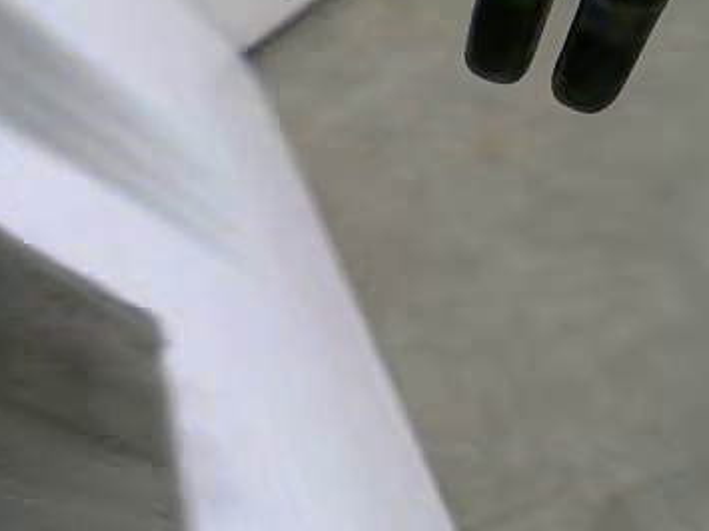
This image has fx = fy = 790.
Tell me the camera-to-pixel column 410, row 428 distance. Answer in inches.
roughly 26in
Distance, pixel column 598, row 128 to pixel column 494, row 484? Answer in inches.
roughly 12in
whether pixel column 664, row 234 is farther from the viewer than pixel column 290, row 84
no
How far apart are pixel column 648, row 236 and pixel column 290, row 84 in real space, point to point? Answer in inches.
roughly 16in
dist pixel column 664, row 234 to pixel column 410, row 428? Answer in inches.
roughly 10in
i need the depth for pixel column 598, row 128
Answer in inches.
roughly 27in
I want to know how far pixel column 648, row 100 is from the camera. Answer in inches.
roughly 26in
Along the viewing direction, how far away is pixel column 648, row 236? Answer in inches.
roughly 25in
